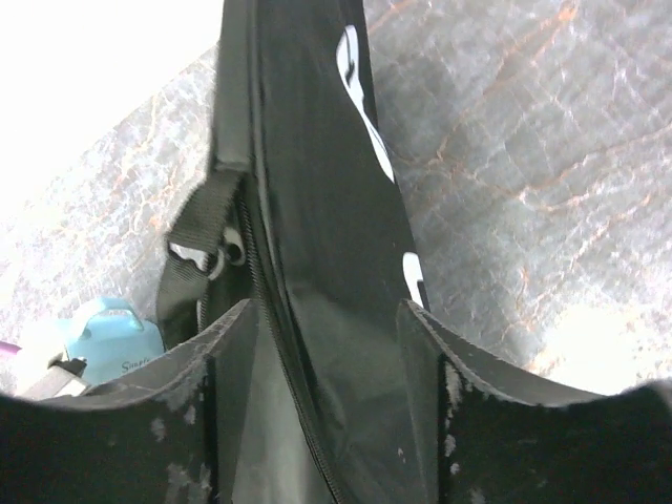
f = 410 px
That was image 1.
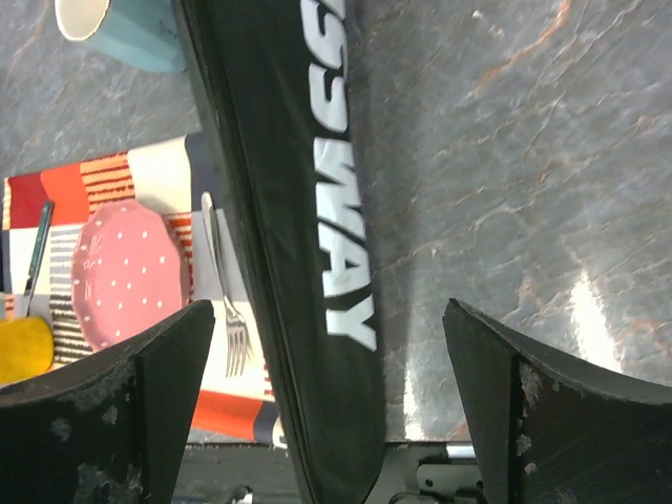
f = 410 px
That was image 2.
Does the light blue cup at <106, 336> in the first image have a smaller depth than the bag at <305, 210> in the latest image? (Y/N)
N.
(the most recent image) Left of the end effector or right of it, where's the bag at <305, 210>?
left
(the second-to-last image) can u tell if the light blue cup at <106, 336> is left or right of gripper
left
